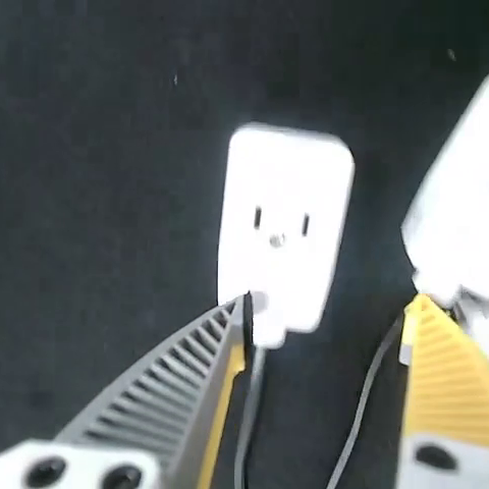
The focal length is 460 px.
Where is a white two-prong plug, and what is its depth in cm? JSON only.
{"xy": [288, 175], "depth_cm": 11.8}
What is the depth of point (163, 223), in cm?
13.1
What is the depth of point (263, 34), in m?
0.11
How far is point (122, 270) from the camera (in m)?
0.14
